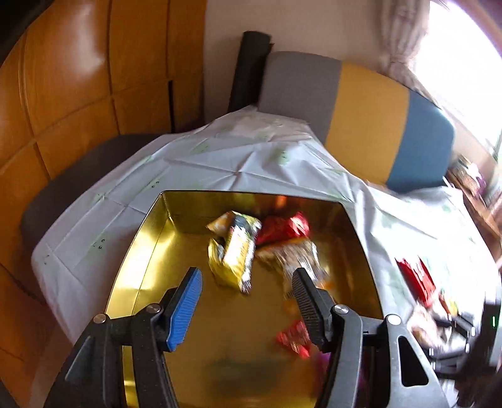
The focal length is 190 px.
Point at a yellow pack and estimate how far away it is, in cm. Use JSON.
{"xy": [234, 251], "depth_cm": 21.6}
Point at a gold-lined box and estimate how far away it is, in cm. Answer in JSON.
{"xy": [151, 238], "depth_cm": 24.0}
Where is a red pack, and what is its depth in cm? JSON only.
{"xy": [282, 228], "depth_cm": 25.3}
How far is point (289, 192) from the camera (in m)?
0.35
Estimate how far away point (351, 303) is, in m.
0.20
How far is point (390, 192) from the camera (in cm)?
74.7
